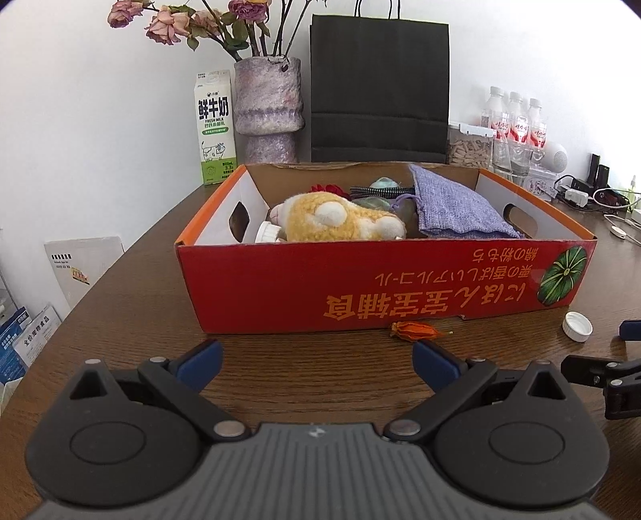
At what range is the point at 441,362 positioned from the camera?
0.11m

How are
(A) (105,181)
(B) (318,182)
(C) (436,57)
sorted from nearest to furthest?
(B) (318,182) → (C) (436,57) → (A) (105,181)

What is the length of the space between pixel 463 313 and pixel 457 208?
98mm

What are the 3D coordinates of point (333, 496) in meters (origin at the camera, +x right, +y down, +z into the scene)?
(0.003, 0.039, 0.040)

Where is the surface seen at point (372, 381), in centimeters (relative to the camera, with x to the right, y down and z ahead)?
(3.3, 6.8, 17.0)

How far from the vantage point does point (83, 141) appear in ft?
1.95

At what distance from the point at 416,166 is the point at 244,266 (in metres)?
0.24

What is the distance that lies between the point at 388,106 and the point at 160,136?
0.53 m

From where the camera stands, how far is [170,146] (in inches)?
24.49

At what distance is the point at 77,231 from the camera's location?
74.2 centimetres

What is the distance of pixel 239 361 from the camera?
18.4 centimetres

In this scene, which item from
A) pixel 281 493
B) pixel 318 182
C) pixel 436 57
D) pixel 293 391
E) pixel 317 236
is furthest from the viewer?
pixel 436 57

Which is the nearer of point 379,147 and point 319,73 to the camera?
point 319,73

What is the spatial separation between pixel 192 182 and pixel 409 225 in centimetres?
59.8

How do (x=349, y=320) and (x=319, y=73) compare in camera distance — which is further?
(x=319, y=73)

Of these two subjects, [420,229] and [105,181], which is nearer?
[420,229]

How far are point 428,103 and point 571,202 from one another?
1.368 feet

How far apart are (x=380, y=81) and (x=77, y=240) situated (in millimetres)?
991

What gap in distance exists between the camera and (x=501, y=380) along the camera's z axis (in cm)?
8.1

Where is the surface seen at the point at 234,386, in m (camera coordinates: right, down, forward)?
(-0.051, 0.072, 0.167)

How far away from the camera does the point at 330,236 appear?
22.9 centimetres

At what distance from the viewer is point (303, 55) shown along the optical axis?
0.51m

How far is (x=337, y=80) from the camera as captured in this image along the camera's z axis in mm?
460
